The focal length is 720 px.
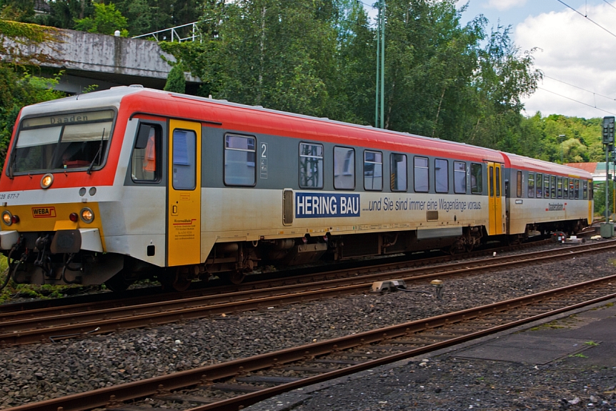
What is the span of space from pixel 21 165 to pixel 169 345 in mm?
5121

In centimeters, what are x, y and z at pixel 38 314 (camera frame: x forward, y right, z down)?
(998, -373, 152)

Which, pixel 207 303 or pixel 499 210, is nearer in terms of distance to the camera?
pixel 207 303

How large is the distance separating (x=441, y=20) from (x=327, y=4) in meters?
6.93

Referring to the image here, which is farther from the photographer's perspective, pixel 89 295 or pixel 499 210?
pixel 499 210

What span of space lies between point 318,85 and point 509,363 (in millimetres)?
23483

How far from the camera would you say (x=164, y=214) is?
11.0 metres

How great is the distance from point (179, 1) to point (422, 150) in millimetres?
44874

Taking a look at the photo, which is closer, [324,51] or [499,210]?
[499,210]

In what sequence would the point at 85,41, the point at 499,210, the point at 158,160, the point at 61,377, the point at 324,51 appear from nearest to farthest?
1. the point at 61,377
2. the point at 158,160
3. the point at 499,210
4. the point at 85,41
5. the point at 324,51

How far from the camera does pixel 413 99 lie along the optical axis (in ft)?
120

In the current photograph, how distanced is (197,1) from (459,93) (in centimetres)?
2704

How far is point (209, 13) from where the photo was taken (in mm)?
32631

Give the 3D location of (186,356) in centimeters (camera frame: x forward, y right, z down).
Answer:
(793, -134, 166)

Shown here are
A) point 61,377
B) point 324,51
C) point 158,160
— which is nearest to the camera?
point 61,377

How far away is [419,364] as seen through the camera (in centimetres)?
758

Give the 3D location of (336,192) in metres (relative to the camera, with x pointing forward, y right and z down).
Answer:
(15.07, 0.59, -0.27)

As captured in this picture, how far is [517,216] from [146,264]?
16283mm

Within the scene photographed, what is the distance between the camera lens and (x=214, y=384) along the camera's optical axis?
701 cm

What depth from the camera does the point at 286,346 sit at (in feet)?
28.6

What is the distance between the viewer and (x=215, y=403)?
5.98 meters

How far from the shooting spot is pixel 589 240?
95.5ft

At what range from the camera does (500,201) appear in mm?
22907
